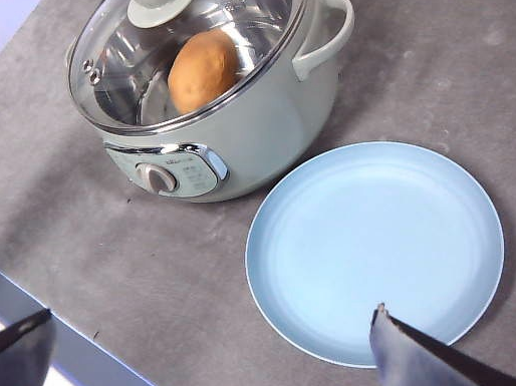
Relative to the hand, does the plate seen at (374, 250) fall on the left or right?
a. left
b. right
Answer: b. right
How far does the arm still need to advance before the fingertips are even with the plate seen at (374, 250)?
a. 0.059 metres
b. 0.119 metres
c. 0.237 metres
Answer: c. 0.237 metres
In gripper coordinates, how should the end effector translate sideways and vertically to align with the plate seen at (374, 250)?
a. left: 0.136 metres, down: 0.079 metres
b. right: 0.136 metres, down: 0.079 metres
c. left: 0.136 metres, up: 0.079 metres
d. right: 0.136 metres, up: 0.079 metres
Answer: b. right: 0.136 metres, down: 0.079 metres
